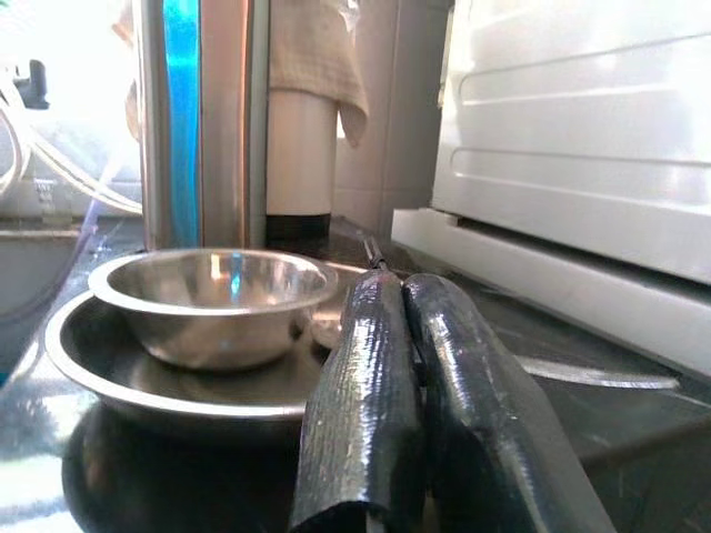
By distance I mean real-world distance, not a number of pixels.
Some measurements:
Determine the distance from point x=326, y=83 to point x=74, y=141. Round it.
32cm
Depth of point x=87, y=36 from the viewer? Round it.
53cm
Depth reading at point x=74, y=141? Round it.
54cm
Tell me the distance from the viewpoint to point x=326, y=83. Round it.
51cm
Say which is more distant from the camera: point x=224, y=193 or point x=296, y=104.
Point x=296, y=104
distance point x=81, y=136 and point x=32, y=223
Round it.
12cm
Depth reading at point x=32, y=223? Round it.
52cm
